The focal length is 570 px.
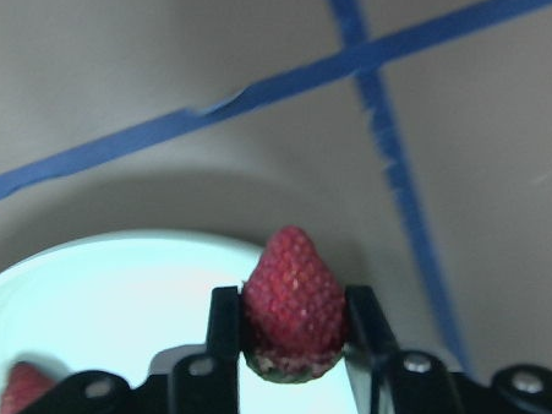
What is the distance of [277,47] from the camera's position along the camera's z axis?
19.0cm

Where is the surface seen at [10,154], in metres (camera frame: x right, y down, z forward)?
(-0.098, -0.019, 0.207)

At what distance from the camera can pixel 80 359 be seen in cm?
25.7

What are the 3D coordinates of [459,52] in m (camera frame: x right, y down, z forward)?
(0.062, -0.052, 0.194)

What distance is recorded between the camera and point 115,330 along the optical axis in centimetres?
24.8

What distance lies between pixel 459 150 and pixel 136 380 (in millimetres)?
175

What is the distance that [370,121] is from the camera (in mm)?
207

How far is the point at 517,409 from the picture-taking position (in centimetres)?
10.4

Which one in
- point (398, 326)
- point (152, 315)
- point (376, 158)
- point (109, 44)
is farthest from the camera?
point (398, 326)

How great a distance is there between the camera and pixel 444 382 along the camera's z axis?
10.8 centimetres

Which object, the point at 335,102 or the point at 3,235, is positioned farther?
the point at 3,235

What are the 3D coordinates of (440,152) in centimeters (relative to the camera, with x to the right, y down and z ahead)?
(6.1, -2.0, 21.5)

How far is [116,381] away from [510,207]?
6.97 inches

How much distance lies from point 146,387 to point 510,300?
0.20m

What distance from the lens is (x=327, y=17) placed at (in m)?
0.18

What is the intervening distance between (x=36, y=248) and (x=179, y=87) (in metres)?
0.09

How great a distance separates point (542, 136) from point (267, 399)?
0.551ft

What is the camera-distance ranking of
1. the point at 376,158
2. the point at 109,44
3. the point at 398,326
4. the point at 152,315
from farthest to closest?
the point at 398,326 → the point at 152,315 → the point at 376,158 → the point at 109,44

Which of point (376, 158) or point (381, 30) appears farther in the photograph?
point (376, 158)

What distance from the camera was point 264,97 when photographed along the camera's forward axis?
0.653ft

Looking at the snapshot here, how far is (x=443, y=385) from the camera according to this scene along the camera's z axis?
10.7 centimetres

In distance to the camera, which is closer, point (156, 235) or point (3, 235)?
point (156, 235)

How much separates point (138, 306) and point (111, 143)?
7.4cm
